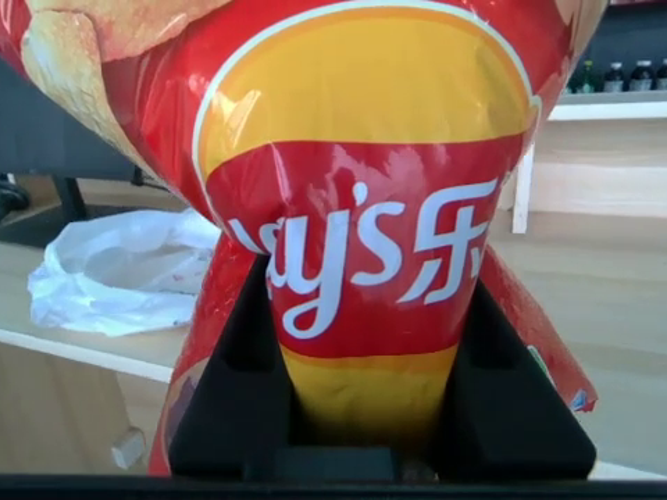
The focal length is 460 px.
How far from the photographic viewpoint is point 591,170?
667 millimetres

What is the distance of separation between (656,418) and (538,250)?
0.297 meters

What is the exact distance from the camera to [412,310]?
0.070m

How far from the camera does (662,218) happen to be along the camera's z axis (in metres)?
0.653

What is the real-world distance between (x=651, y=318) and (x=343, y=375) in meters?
0.483

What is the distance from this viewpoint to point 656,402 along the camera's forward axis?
0.344 m

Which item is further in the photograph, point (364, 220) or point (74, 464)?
point (74, 464)

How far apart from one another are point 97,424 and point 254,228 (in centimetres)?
145.6

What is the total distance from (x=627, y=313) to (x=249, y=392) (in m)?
0.490

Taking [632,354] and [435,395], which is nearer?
[435,395]

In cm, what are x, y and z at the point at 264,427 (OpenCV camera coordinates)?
(-1.1, 2.7, 6.9)

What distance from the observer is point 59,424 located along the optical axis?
116.0 centimetres

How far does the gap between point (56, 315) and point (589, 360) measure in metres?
0.486

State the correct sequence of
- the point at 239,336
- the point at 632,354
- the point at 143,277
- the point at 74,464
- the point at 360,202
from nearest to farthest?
the point at 360,202, the point at 239,336, the point at 632,354, the point at 143,277, the point at 74,464

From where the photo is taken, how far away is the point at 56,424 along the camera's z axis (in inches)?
45.36

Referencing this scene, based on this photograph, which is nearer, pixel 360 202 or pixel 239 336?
pixel 360 202

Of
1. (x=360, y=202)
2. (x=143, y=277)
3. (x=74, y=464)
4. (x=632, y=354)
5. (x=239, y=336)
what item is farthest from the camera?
(x=74, y=464)

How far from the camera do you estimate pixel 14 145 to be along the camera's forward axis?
78.5cm

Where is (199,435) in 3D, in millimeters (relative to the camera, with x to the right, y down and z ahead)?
(-20, 28, 67)

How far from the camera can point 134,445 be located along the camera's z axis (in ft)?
4.419

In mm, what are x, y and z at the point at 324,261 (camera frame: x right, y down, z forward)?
(-1, 2, 66)

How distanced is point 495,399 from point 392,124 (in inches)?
1.85

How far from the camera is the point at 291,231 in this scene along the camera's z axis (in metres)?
0.066
